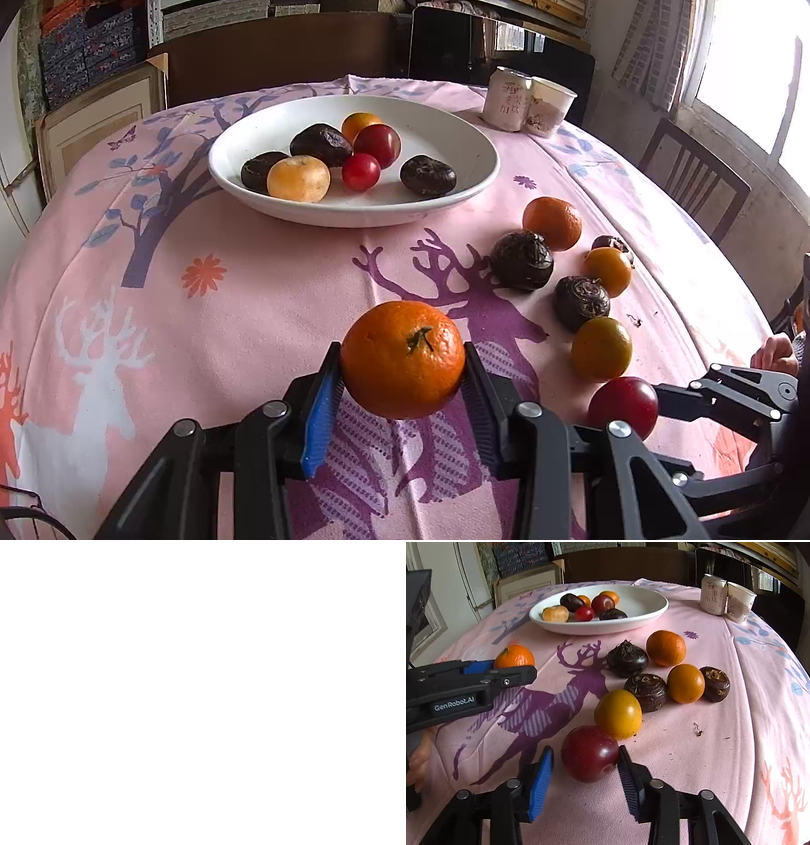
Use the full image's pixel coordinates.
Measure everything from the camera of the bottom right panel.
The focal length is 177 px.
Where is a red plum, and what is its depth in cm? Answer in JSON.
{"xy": [589, 754], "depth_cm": 10.0}
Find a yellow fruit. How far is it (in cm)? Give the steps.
Location: (618, 714)
Edges: (601, 699), (639, 730)
Span in the image = sqrt((639 - 601)^2 + (730 - 699)^2) = 49 px
Physical span ≈ 3.7 cm
Distance from the camera = focal length * physical span / span in the image = 177 * 3.7 / 49 = 13.4 cm
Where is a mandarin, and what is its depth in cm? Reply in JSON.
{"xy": [515, 657], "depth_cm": 15.5}
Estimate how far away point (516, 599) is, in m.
0.54
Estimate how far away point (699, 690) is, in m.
0.13
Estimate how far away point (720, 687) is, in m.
0.13
